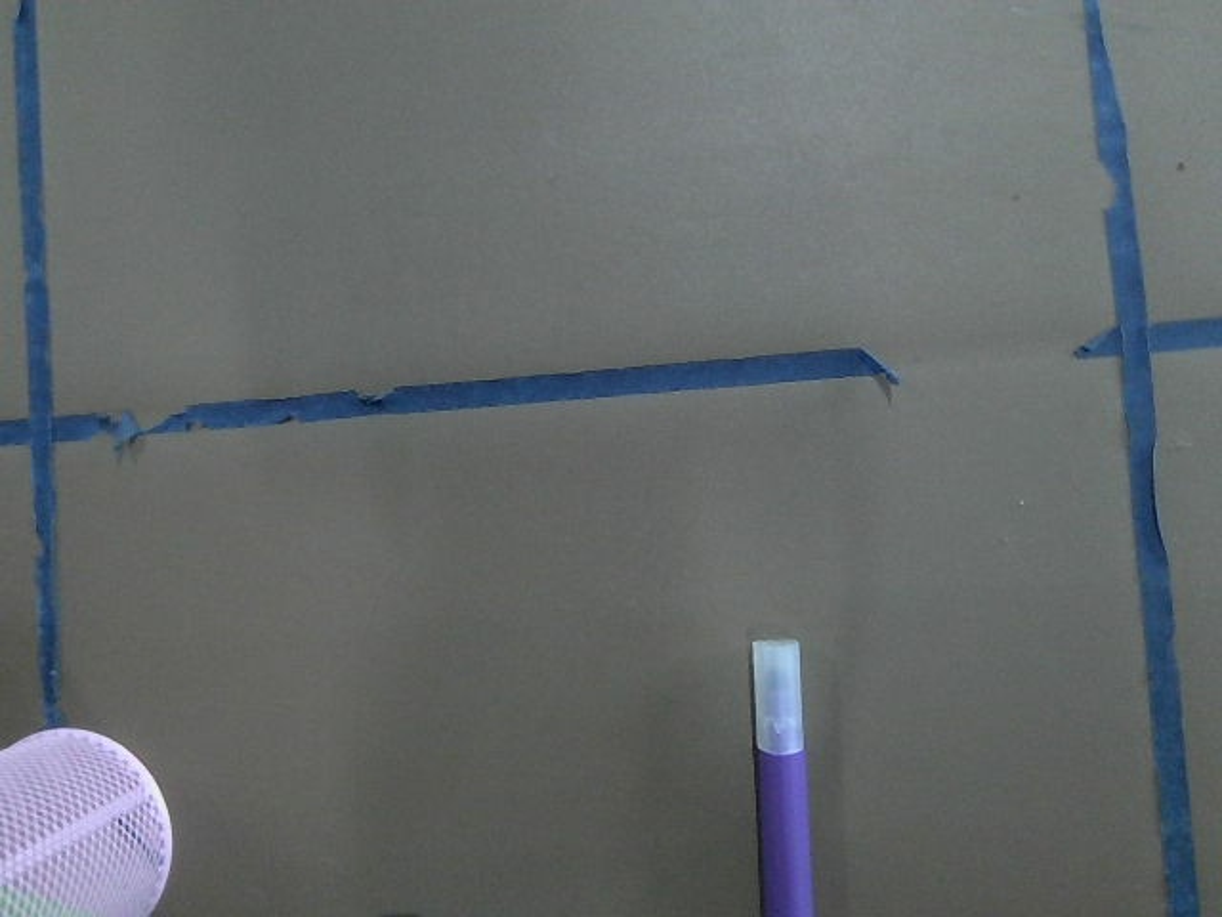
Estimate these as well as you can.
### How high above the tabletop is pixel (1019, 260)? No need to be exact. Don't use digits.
Zero centimetres

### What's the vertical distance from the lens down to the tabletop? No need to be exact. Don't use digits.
Thirty-one centimetres

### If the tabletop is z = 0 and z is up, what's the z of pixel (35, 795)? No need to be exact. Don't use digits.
Five centimetres

